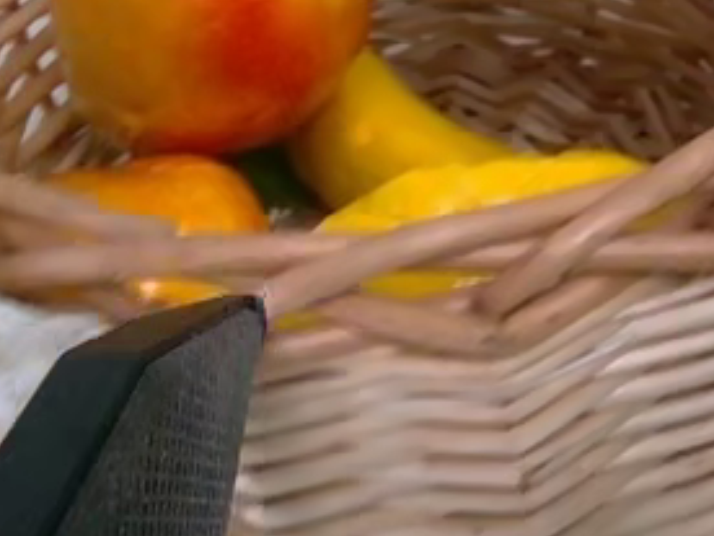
Q1. Checking: how far is the surface at (689, 187) from my camera right now? (in centimeters) Just the number.
A1. 12.6

Q2. Which of the surface at (184, 179) and the surface at (521, 431) is at the front, depth-wise?
A2. surface at (521, 431)

Q3. I'm trying to tell which is farther from the camera, the surface at (616, 66) or the surface at (78, 407).
A3. surface at (616, 66)

Q4. From the camera, how far is the surface at (68, 45)? (in centimeters) Just the number.
A4. 22.5

Q5. Checking: how far is the surface at (694, 55) from my camera right now? (in centimeters) Just the number.
A5. 25.9

